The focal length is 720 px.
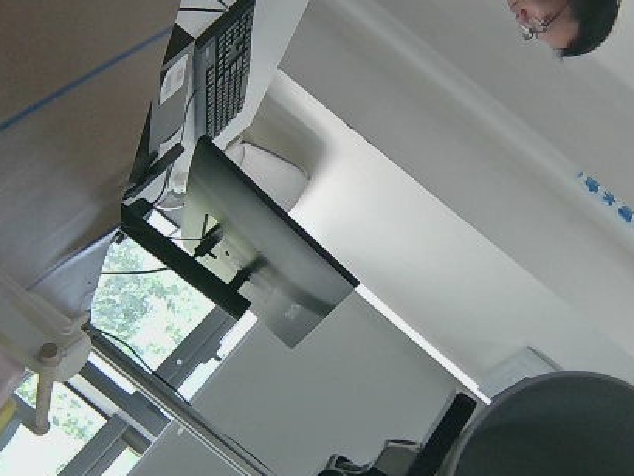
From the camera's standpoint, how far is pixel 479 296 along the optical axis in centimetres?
257.3

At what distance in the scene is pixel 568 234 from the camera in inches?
97.58

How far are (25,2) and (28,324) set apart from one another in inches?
9.96

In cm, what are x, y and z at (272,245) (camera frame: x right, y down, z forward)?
(-6.9, 1.2, 111.9)

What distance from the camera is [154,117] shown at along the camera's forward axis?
1043 mm

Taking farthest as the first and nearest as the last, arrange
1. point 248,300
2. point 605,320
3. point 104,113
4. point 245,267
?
point 605,320 → point 248,300 → point 245,267 → point 104,113

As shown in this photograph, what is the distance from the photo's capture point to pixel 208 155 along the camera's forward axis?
105.8cm

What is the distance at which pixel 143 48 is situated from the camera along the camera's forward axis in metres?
0.771

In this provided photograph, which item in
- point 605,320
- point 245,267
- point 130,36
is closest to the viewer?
point 130,36

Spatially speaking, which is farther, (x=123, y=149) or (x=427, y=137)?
(x=427, y=137)

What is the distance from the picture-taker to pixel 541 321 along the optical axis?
247.3 cm

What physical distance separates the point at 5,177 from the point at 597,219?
2185mm

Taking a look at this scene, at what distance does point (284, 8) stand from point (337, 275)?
63.5 cm

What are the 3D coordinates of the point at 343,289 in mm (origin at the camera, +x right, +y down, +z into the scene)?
(39, 76, 1062)

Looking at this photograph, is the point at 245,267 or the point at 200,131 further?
the point at 200,131

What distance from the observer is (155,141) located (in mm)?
1127

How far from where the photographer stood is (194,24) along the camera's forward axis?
1.116 m

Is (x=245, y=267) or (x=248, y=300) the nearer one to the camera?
(x=245, y=267)

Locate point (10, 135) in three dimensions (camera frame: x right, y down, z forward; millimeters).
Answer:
(-280, -93, 668)

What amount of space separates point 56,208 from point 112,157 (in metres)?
0.094

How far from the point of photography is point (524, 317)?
2.510 meters

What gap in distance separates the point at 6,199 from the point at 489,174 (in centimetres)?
197.3

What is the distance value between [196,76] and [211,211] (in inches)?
9.59
